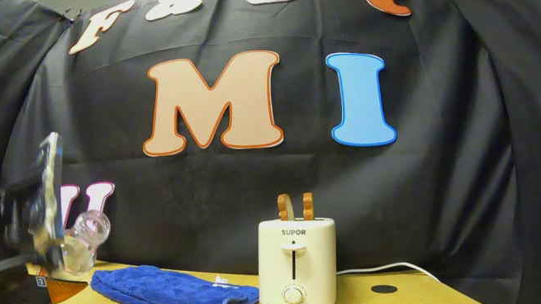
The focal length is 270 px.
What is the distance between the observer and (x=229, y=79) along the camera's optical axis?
0.74 meters

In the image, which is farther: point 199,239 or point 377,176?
point 199,239

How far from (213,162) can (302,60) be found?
16.42 inches

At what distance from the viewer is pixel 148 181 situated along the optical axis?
0.72m

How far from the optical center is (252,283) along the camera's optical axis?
0.57 m

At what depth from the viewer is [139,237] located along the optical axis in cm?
71.2

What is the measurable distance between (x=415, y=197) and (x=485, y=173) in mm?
214

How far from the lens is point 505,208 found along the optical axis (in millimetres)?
469

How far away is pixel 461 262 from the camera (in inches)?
19.81

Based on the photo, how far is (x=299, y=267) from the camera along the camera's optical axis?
1.216 feet

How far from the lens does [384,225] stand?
593 millimetres

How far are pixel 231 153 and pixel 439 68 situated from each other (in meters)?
0.68

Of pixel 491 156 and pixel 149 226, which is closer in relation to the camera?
pixel 491 156

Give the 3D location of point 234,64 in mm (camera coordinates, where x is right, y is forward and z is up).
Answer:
(-106, 751, 299)

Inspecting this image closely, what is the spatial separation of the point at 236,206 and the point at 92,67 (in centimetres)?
87.1

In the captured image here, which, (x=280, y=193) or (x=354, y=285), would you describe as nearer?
(x=354, y=285)

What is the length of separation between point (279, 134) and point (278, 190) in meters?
0.17

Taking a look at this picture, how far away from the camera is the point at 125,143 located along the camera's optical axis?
2.438ft

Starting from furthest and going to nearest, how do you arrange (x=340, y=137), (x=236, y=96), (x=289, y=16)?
(x=289, y=16) > (x=236, y=96) > (x=340, y=137)

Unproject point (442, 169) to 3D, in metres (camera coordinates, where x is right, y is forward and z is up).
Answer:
(0.439, 0.581, -0.029)

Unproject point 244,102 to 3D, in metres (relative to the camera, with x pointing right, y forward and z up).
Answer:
(-0.072, 0.719, 0.156)

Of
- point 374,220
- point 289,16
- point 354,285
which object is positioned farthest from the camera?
point 289,16

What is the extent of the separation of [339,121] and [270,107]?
0.609ft
